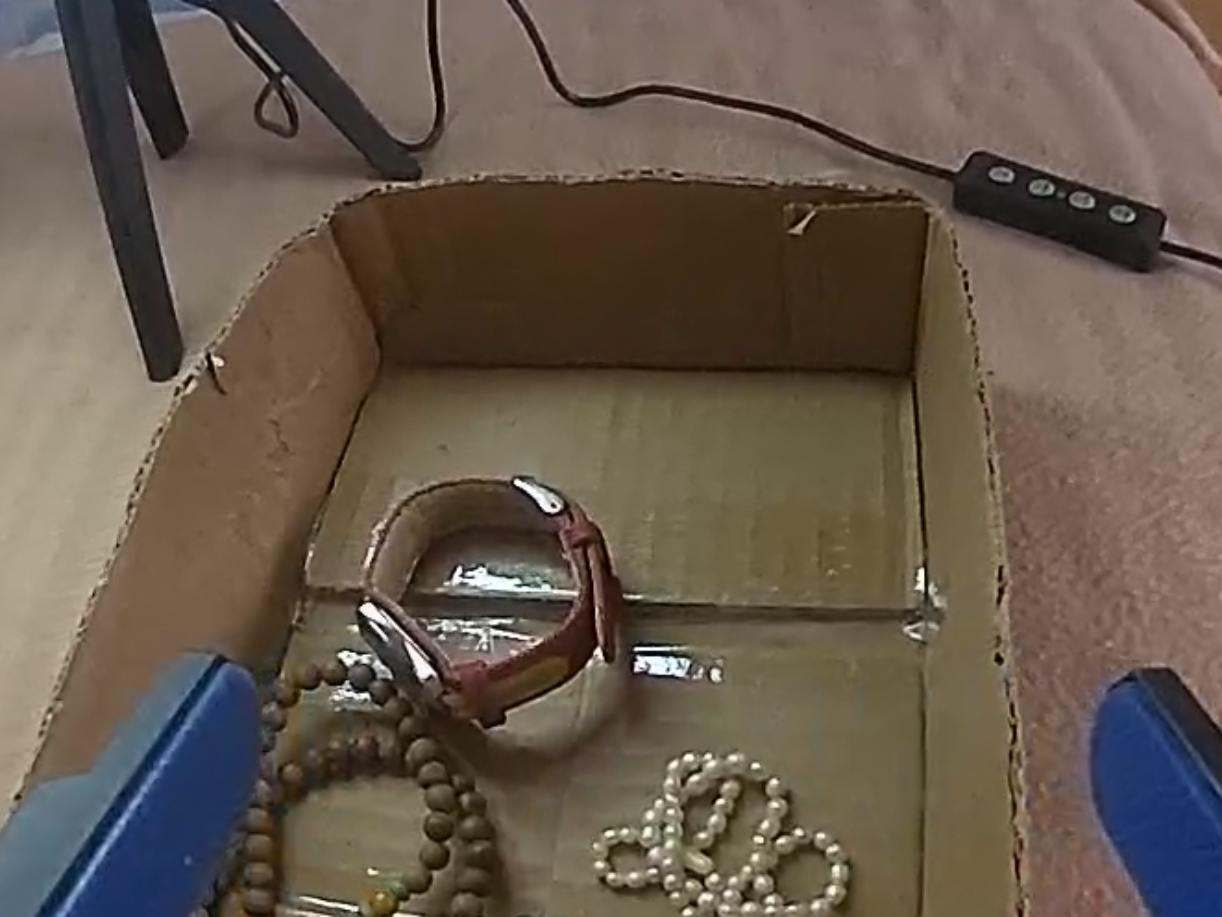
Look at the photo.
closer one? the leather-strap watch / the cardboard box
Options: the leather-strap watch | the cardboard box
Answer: the leather-strap watch
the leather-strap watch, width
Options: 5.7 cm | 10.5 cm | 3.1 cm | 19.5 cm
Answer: 5.7 cm
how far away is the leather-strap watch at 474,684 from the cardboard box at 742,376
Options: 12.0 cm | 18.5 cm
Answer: 12.0 cm
